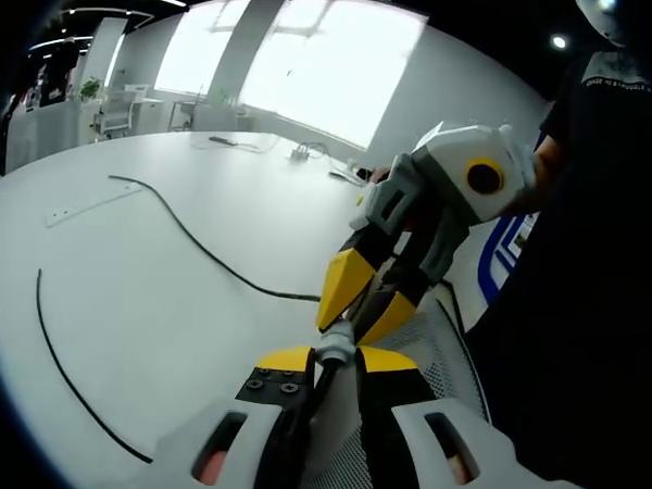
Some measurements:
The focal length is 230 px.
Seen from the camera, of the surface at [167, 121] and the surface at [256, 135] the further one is the surface at [167, 121].
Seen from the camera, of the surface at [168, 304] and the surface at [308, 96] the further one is the surface at [308, 96].
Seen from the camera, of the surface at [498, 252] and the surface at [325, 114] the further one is the surface at [325, 114].
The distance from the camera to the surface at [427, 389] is 0.07m.
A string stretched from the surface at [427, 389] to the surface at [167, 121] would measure 3.98m.
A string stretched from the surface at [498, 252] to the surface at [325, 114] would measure 2.31m.
